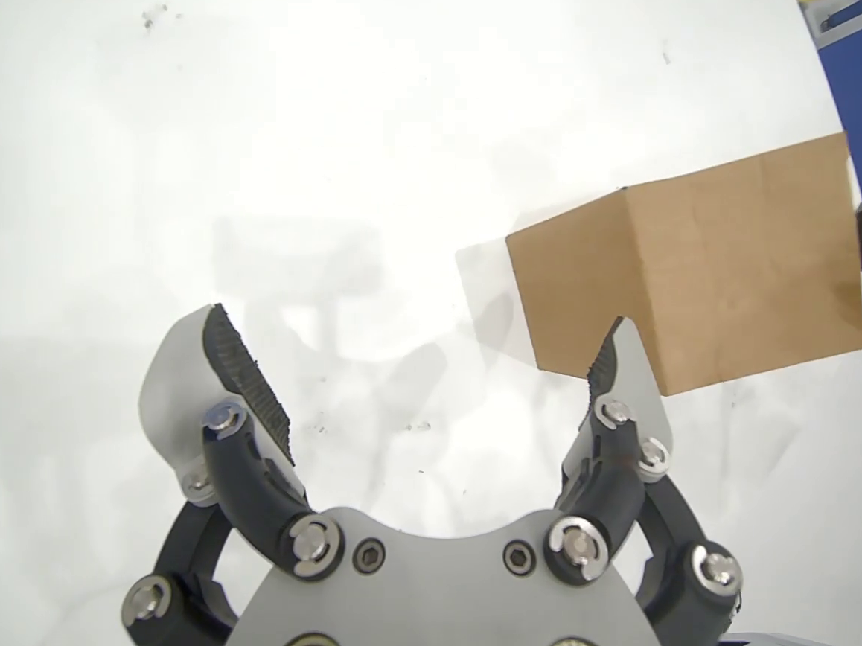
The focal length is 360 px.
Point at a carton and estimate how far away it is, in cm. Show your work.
Position in the image: (691, 286)
Endpoints: (672, 178), (721, 381)
Apparent size = √((721 − 672)² + (381 − 178)²) = 209 px
True size ≈ 7.9 cm
Depth = focal length × true size / apparent size = 360 × 7.9 / 209 = 13.6 cm
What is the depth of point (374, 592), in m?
0.054
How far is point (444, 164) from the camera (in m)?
0.189
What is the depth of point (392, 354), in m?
0.175
